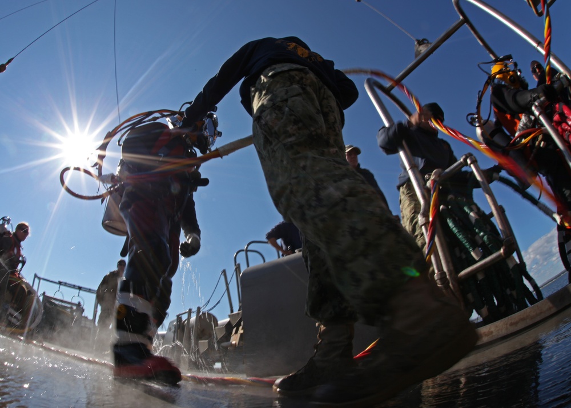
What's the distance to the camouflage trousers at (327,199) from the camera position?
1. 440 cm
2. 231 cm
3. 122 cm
3. 122 cm
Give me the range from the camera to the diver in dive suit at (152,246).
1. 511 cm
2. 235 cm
2. 235 cm
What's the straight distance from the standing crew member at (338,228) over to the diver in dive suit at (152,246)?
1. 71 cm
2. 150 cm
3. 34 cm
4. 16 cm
2. 150 cm
